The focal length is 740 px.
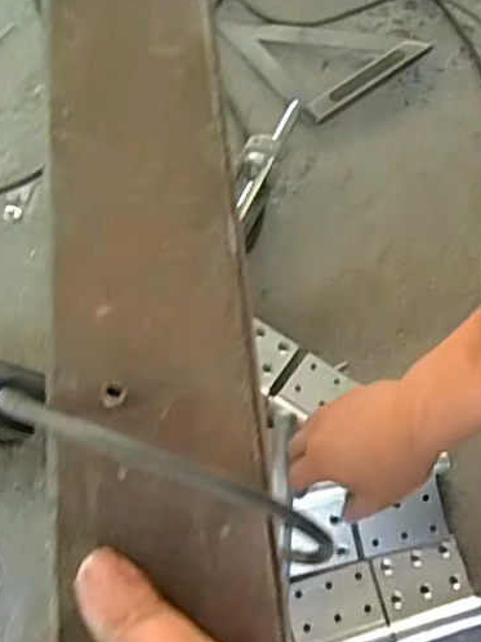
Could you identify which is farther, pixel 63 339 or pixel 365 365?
pixel 365 365

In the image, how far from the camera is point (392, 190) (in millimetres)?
780

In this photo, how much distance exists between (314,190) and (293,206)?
31 millimetres

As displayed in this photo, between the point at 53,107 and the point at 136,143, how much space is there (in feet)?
0.13

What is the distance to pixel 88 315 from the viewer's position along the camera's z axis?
30.1cm

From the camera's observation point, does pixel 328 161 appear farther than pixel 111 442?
Yes

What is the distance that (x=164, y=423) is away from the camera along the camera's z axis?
0.28m

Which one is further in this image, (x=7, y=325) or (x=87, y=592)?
(x=7, y=325)

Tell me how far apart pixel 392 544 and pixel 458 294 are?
0.26 metres

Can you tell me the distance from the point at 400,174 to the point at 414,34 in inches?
7.88

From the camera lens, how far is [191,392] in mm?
288

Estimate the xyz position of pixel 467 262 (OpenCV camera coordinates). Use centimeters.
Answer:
(23.8, -6.2, 74.9)

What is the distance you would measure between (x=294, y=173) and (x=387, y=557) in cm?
39.8

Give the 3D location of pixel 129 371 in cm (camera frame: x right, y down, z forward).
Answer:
(-4.2, 1.9, 29.3)

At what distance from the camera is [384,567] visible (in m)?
0.66

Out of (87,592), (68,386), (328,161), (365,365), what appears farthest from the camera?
(328,161)

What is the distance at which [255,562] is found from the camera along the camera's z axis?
269mm

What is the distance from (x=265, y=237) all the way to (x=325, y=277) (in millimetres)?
76

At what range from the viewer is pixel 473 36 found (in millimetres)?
841

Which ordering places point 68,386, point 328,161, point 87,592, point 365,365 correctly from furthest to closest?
point 328,161, point 365,365, point 68,386, point 87,592

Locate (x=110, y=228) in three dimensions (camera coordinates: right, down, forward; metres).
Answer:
(-0.054, -0.039, 0.316)

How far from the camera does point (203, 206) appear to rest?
313 millimetres

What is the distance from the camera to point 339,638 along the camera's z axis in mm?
636
